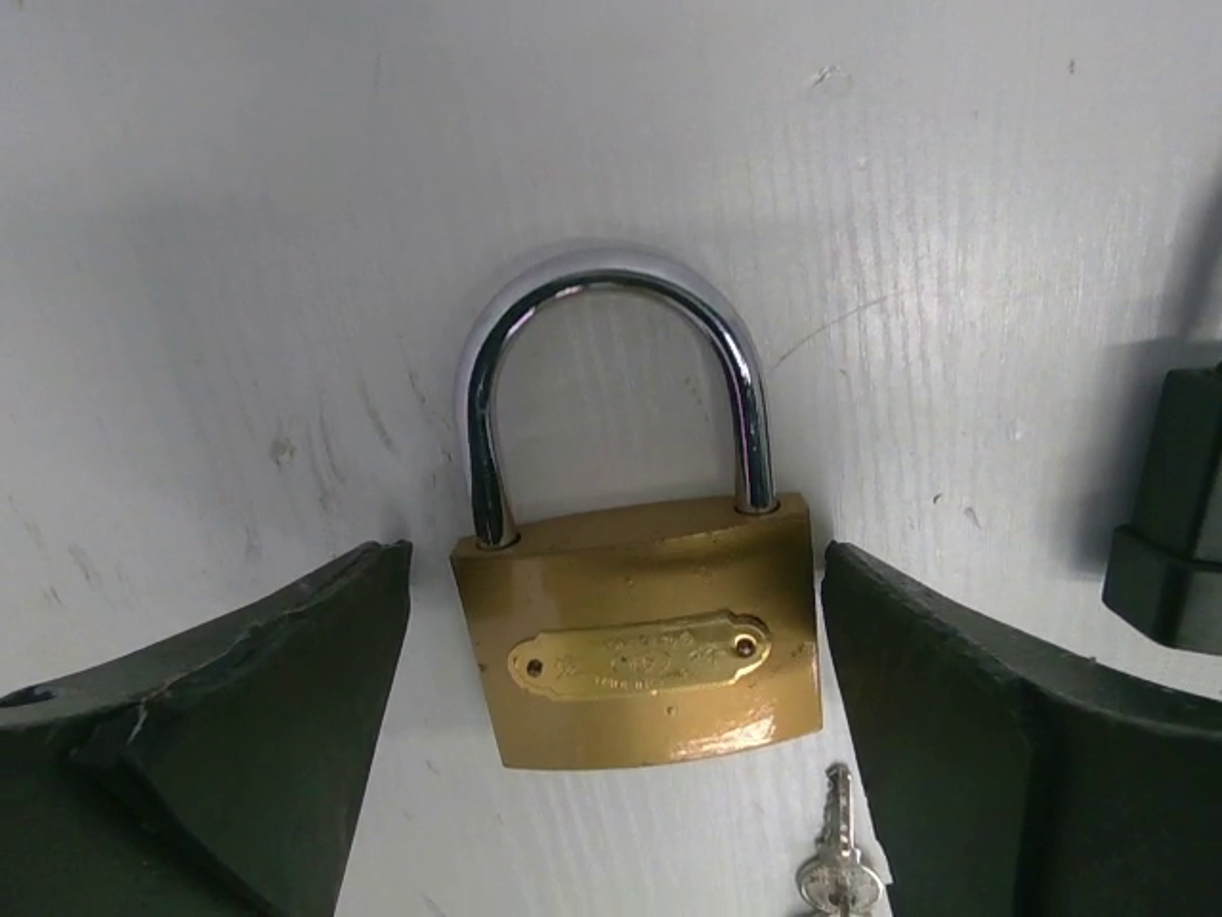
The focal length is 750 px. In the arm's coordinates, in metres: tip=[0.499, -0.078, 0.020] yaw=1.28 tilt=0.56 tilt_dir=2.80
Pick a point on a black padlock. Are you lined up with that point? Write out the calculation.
Black padlock: at (1165, 564)
Spot straight below the gripper: (612, 556)
Error right in the picture ≈ 0.096 m
Error up in the picture ≈ 0.007 m
Picture right, in the arm's axes = (cos(yaw), sin(yaw)) = (cos(1.28), sin(1.28)) = (0.287, 0.958)
Picture up, in the arm's axes = (-sin(yaw), cos(yaw)) = (-0.958, 0.287)
Move = error right × picture right + error up × picture up = 0.096 × (0.287, 0.958) + 0.007 × (-0.958, 0.287) = (0.021, 0.094) m
Goal = tip + move = (0.499, -0.078) + (0.021, 0.094) = (0.520, 0.016) m
Length of the move = √(0.021² + 0.094²) = 0.096 m
Lined up (within 0.02 m)? 0.096 ≥ 0.02, so no
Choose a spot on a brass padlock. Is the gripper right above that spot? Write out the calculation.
Brass padlock: at (642, 635)
Spot straight below the gripper: (612, 556)
Error right in the picture ≈ 0.006 m
Error up in the picture ≈ -0.009 m
Picture right, in the arm's axes = (cos(yaw), sin(yaw)) = (cos(1.28), sin(1.28)) = (0.287, 0.958)
Picture up, in the arm's axes = (-sin(yaw), cos(yaw)) = (-0.958, 0.287)
Move = error right × picture right + error up × picture up = 0.006 × (0.287, 0.958) + (-0.009) × (-0.958, 0.287) = (0.010, 0.003) m
Goal = tip + move = (0.499, -0.078) + (0.010, 0.003) = (0.509, -0.075) m
Length of the move = √(0.010² + 0.003²) = 0.010 m
Lined up (within 0.02 m)? 0.010 < 0.02, so yes
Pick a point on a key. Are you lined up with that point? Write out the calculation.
Key: at (837, 883)
Spot straight below the gripper: (612, 556)
Error right in the picture ≈ 0.055 m
Error up in the picture ≈ -0.091 m
Picture right, in the arm's axes = (cos(yaw), sin(yaw)) = (cos(1.28), sin(1.28)) = (0.287, 0.958)
Picture up, in the arm's axes = (-sin(yaw), cos(yaw)) = (-0.958, 0.287)
Move = error right × picture right + error up × picture up = 0.055 × (0.287, 0.958) + (-0.091) × (-0.958, 0.287) = (0.103, 0.027) m
Goal = tip + move = (0.499, -0.078) + (0.103, 0.027) = (0.602, -0.051) m
Length of the move = √(0.103² + 0.027²) = 0.106 m
Lined up (within 0.02 m)? 0.106 ≥ 0.02, so no
